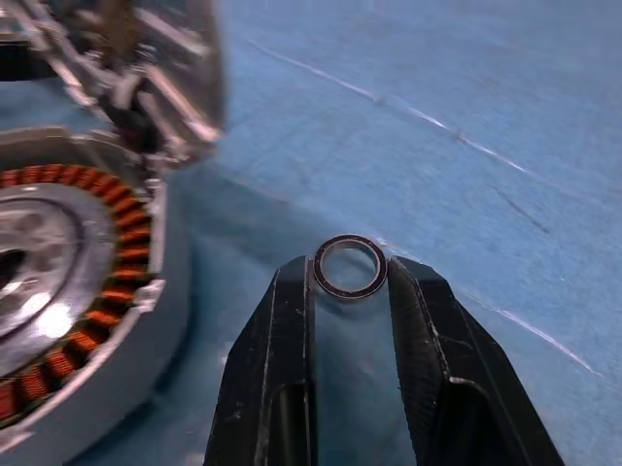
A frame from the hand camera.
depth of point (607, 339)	0.11 metres
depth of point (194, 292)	0.12 metres
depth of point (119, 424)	0.10 metres
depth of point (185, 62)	0.07 metres
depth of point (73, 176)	0.11 metres
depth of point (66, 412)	0.07 metres
